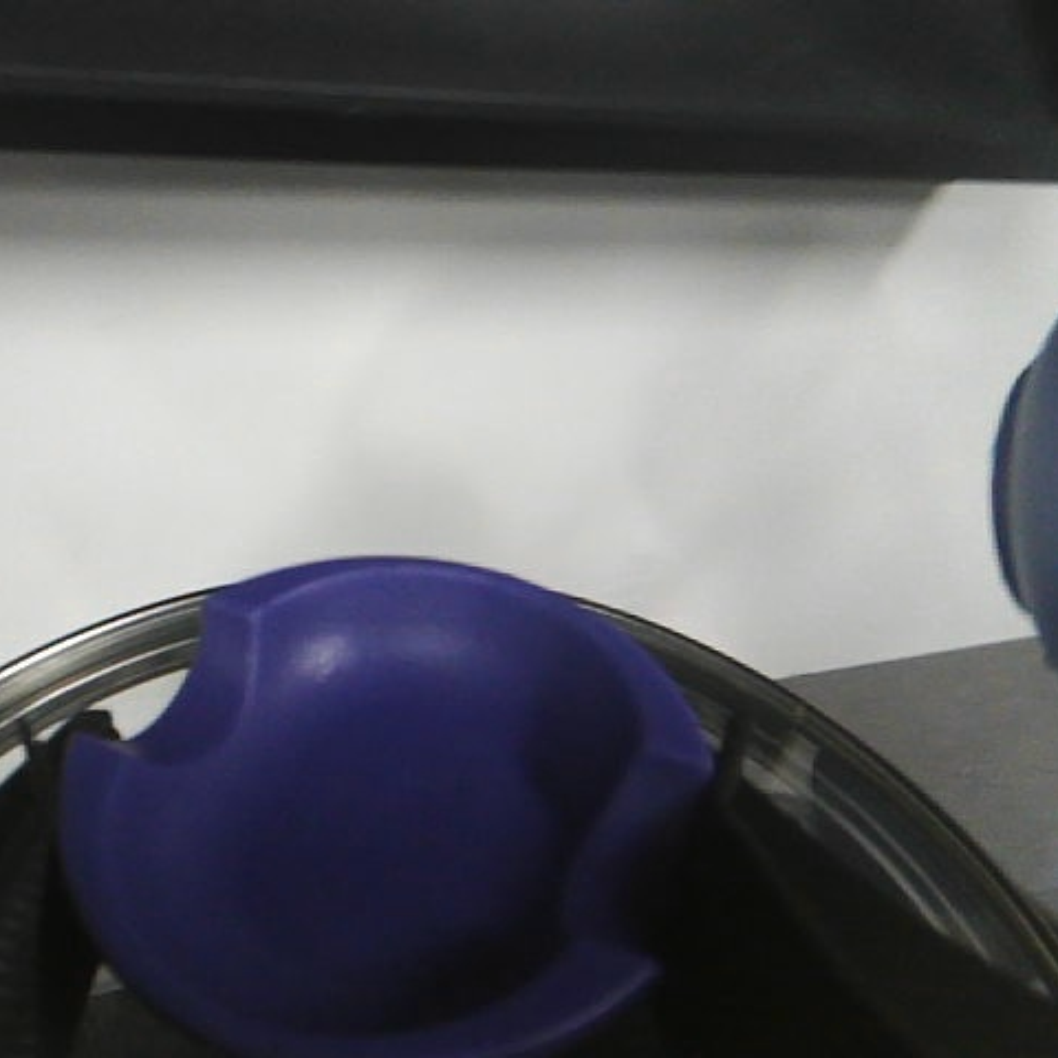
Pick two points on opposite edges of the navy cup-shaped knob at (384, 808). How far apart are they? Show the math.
Physical size ~ 5.3 cm
Edges: (62, 808), (693, 808)
Apparent size = 693 - 62 = 631 px
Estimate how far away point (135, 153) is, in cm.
30.4
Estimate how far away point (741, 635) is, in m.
0.615
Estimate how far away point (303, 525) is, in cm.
47.0
